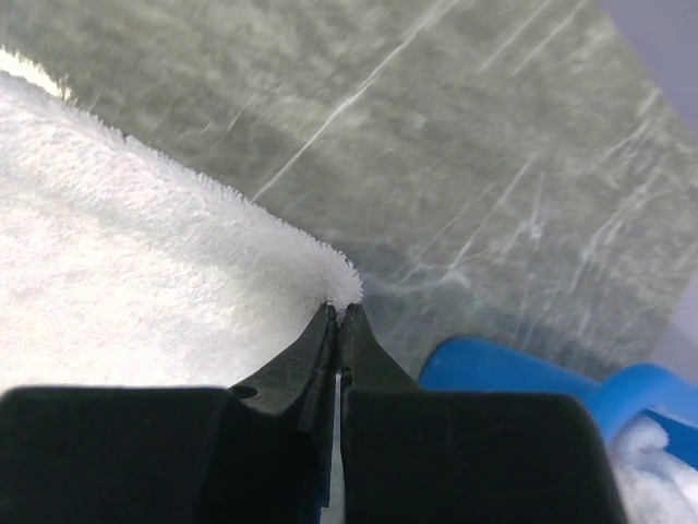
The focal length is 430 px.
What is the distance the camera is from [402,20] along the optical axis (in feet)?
0.72

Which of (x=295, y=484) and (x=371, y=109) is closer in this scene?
(x=295, y=484)

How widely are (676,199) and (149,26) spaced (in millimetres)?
398

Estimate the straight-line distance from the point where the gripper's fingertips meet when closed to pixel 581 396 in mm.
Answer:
100

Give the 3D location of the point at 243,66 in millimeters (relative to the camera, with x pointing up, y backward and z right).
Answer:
(87, -192, -51)

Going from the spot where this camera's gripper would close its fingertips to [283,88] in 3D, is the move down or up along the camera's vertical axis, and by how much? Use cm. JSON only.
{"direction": "up", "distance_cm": 9.9}

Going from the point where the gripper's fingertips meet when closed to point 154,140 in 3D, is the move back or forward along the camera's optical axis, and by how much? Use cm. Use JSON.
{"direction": "forward", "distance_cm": 3.5}

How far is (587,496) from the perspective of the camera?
0.03m

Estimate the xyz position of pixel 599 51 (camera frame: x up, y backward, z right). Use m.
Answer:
(0.137, -0.281, 0.160)

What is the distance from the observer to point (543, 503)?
0.095ft

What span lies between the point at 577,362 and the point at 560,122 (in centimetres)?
19.2

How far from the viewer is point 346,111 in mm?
218

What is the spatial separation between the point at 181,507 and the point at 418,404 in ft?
0.06

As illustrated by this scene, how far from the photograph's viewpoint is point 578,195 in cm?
30.3

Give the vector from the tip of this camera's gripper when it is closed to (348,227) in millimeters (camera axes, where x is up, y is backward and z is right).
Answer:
(36, -83, 0)

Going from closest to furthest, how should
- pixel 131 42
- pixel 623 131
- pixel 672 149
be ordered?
1. pixel 131 42
2. pixel 623 131
3. pixel 672 149

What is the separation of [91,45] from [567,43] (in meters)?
0.26

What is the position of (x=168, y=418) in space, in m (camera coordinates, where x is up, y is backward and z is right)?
(-0.012, -0.032, -0.014)

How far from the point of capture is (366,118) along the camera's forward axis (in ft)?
0.73

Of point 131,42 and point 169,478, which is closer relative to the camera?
point 169,478

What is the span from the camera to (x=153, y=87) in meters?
0.18

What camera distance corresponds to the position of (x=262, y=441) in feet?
0.15

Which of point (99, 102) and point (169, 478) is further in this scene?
point (99, 102)

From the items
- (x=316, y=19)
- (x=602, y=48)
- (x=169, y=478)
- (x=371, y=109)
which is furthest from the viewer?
(x=602, y=48)

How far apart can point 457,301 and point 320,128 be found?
0.14 m

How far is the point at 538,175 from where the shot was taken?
283 millimetres

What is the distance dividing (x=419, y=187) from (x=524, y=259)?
0.333 feet
